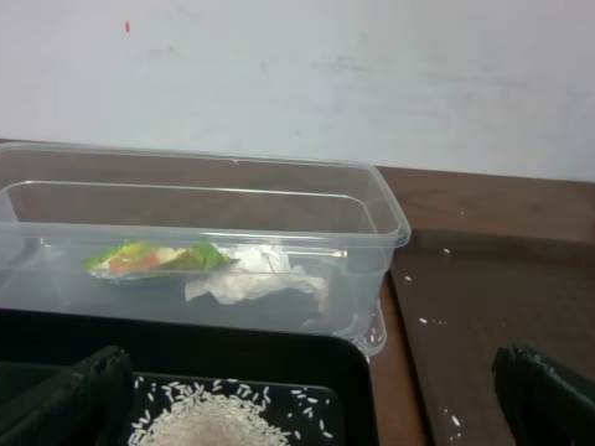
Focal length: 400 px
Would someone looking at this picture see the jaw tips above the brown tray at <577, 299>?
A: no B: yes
A
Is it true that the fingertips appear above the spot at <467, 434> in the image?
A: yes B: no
A
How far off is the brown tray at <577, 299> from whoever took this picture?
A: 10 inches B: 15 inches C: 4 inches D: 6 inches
B
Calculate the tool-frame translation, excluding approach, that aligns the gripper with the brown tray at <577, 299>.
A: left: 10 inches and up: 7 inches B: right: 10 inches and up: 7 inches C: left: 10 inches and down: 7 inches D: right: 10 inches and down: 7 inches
D
